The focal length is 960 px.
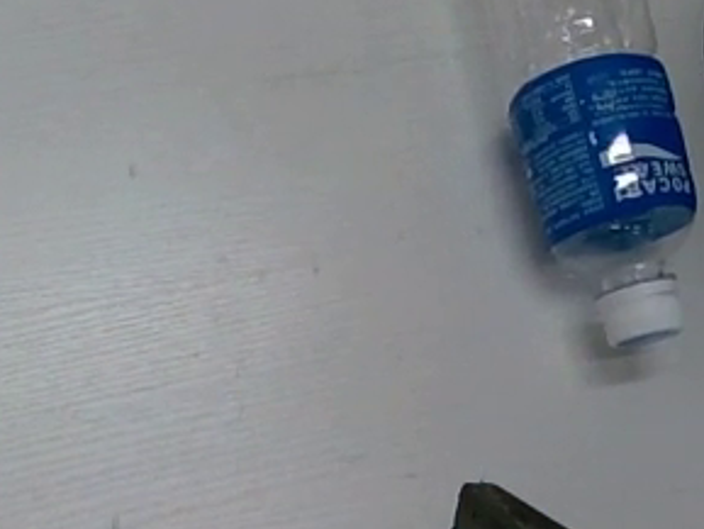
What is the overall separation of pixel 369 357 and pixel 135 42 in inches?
6.82

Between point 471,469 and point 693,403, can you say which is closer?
point 471,469

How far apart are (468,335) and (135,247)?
148 mm

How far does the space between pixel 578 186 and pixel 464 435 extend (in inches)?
4.35

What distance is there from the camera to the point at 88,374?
0.38 metres

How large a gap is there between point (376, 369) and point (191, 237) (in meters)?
0.10

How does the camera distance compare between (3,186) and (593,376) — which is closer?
(3,186)

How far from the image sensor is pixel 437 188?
0.44 meters

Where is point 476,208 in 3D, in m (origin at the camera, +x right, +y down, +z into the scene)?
(0.054, -0.023, 0.444)

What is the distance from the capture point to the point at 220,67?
0.44 meters

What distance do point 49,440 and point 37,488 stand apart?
0.79 inches

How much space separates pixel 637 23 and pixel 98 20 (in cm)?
22.9

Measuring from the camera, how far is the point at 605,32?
1.404 ft

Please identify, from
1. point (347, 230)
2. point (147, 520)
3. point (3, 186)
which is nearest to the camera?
point (147, 520)

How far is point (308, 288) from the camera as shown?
1.355 ft

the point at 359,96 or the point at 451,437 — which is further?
the point at 359,96

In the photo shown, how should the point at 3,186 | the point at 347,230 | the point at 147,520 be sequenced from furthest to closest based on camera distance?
the point at 347,230
the point at 3,186
the point at 147,520

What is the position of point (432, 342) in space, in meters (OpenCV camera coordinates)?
(0.034, 0.034, 0.418)

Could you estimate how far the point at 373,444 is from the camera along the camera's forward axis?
0.40 m

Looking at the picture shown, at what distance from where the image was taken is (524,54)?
17.62 inches

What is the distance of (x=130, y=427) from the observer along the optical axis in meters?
0.38

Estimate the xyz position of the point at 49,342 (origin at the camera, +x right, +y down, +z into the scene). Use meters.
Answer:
(-0.123, 0.031, 0.378)

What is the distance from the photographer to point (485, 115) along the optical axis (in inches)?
18.12
